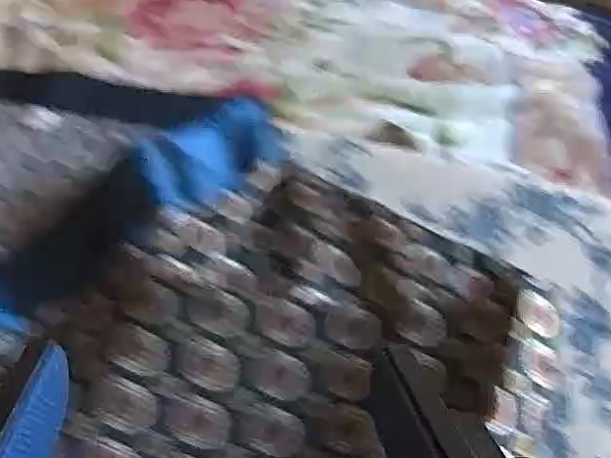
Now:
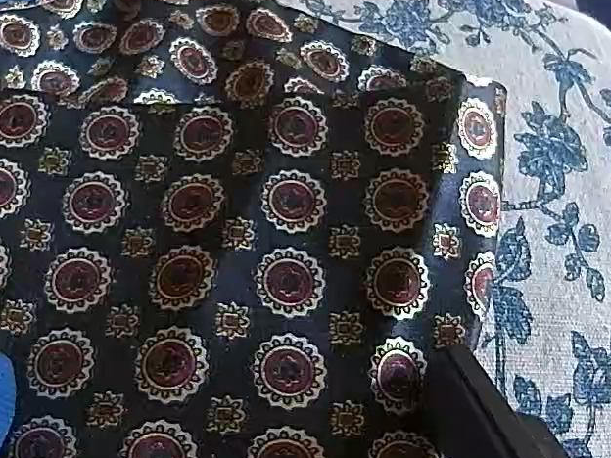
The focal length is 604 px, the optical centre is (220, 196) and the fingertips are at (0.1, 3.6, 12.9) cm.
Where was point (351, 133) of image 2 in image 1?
[454, 323]
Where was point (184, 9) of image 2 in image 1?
[323, 217]
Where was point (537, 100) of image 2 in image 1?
[579, 286]
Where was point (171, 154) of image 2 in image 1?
[331, 340]
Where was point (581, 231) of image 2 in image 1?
[607, 387]
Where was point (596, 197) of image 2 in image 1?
out of view
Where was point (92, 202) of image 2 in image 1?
[280, 375]
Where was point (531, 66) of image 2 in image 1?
[576, 256]
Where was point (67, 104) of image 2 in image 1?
[249, 298]
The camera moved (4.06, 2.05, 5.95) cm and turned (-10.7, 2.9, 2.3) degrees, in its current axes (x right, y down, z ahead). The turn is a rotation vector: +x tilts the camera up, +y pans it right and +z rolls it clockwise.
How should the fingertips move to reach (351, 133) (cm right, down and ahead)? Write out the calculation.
Same point in image 1: (454, 323)
Lens distortion: too large to triangulate
Depth by eye ≈ 14.5 cm
Right of the camera = (x − centre x) × depth / focal length = (351 − 220) × 14.5 / 604 = 3.1 cm
Down from the camera = (y − centre y) × depth / focal length = (133 − 196) × 14.5 / 604 = -1.5 cm
From the fingertips = (right, down, depth) − fingertips = (3.1, -1.5, 14.5) − (0.1, 3.6, 12.9) = (3.0, -5.1, 1.6) cm
Would the fingertips close on that exact spot? no
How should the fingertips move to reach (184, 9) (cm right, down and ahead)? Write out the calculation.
Same point in image 1: (323, 217)
Lens distortion: small
With the camera's turn undone = (323, 217) rotated by (10.7, -2.9, -2.3) degrees = (291, 100)
Disparity in x = 291 − 184 = 107 px
Pixels from centre = 291 − 220 = 71 px
Depth = (focal length × move right − pixels from centre × move ahead) / disparity = (604 × 4.06 − 71 × 5.95) / 107 = (2452.24 − 422.45) / 107 = 2029.79 / 107 = 19.0 cm
Right of the camera ≈ -1.2 cm
Down from the camera ≈ -6.1 cm
From the fingertips = (right, down, depth) − fingertips = (-1.2, -6.1, 19.0) − (0.1, 3.6, 12.9) = (-1.3, -9.7, 6.1) cm
Would the fingertips close on that exact spot? no
